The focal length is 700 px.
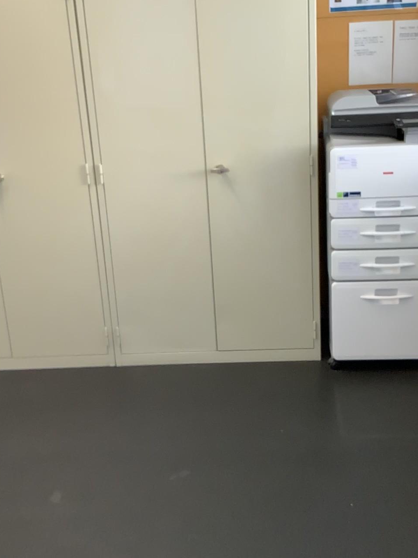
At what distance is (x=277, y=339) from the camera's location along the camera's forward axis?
3.37 m

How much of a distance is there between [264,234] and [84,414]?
110 centimetres

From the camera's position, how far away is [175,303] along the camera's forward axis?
334cm

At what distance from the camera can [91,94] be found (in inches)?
119

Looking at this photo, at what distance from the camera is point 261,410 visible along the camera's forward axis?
298cm

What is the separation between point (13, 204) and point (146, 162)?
66cm

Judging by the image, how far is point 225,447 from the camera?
2.75 meters

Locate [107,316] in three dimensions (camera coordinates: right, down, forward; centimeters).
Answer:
(-48, 17, 339)

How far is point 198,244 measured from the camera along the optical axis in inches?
127

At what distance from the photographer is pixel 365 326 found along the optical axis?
3.17m

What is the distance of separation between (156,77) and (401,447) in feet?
5.89

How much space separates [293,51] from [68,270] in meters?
1.44

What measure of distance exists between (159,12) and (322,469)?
1924 mm

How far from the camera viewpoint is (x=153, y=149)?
308 centimetres

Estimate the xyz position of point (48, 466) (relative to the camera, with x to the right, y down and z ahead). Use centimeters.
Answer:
(-60, 70, 272)

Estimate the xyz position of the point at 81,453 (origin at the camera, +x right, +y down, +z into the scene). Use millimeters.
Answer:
(-488, 666, 2779)

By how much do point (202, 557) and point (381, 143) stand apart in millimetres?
1776

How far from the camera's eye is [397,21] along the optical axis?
3.26 metres
